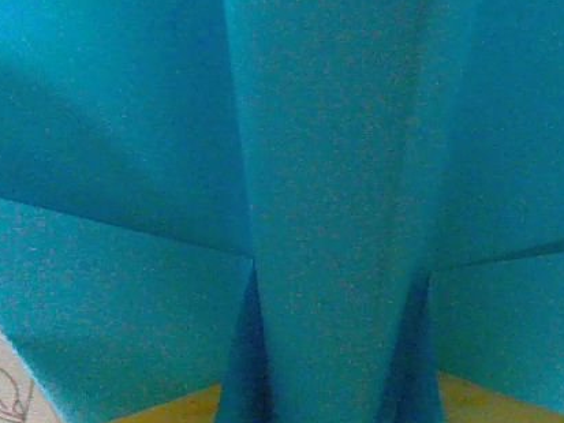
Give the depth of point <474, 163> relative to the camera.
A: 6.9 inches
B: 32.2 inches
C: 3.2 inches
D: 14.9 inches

C

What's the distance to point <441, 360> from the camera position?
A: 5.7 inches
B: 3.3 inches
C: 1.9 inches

B

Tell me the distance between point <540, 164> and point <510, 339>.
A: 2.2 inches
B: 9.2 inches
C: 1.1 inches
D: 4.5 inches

C

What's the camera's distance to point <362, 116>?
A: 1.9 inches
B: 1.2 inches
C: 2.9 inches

C

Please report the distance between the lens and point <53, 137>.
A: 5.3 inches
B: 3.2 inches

B

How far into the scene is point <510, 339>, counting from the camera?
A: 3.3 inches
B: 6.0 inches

A

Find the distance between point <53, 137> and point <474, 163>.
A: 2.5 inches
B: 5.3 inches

A

